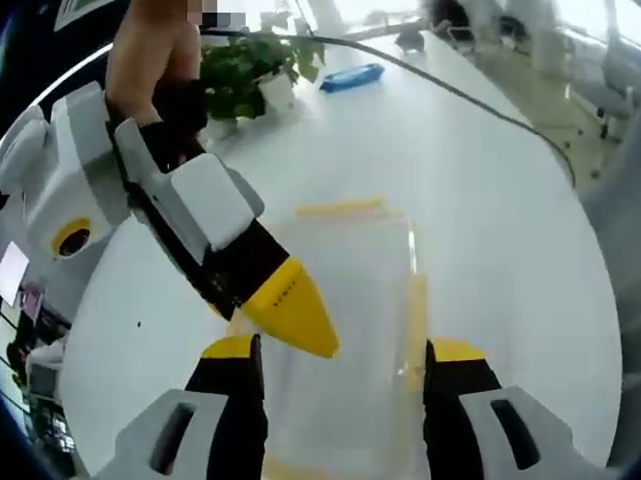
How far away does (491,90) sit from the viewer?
0.327 m

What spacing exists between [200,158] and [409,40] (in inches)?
37.24

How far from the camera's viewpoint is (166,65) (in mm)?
80

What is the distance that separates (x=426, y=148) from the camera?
288 millimetres

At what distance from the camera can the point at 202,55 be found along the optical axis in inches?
16.27

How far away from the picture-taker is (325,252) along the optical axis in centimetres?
24.8

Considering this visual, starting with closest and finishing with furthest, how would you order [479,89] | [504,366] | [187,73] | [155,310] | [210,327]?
[187,73]
[504,366]
[210,327]
[155,310]
[479,89]

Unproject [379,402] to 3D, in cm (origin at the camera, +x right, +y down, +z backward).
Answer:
(4.0, 11.9, -14.3)

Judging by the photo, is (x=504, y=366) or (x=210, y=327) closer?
(x=504, y=366)

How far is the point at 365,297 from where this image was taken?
0.201m

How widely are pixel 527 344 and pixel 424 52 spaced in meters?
0.947

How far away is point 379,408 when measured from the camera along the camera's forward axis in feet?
0.460

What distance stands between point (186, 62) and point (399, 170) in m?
0.257

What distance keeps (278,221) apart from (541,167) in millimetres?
346

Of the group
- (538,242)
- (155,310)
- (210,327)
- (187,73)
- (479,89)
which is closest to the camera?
(187,73)

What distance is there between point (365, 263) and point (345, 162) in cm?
17.2

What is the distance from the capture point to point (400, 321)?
0.176 meters

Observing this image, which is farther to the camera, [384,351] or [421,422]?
[384,351]

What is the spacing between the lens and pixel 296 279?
0.085 metres

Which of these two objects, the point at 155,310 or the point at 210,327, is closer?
the point at 210,327

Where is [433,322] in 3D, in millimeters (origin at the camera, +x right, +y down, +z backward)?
(85, 65, -164)

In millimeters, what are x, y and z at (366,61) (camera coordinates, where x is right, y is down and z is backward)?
(160, -675, -725)

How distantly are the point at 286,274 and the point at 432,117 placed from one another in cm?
38.0
